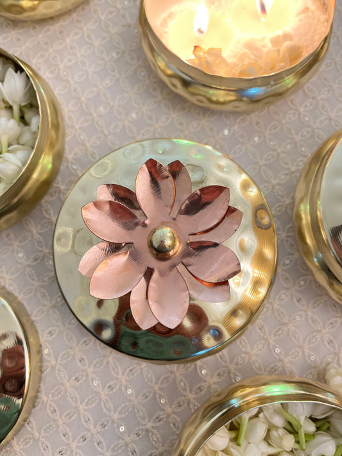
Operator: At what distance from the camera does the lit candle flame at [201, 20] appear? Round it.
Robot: 13 inches
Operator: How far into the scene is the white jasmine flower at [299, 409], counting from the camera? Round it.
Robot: 11 inches
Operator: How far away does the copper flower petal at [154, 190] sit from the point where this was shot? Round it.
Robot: 11 inches
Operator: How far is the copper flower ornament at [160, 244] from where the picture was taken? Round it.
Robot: 10 inches
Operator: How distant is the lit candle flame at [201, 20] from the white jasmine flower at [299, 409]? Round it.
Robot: 8 inches
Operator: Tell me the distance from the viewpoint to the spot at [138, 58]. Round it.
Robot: 14 inches
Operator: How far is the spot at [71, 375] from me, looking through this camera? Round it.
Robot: 13 inches
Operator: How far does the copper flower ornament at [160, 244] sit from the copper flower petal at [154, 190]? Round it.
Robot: 1 inch
